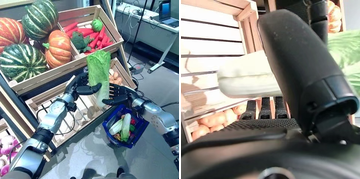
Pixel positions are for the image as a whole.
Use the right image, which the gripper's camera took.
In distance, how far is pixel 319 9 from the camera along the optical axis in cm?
13.5

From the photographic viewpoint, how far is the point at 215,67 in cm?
52.9

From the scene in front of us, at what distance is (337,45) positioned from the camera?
0.150 m

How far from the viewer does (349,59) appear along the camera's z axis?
139 mm

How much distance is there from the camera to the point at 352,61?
0.138m

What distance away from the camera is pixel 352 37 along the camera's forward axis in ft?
0.474

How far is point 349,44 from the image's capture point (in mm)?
143
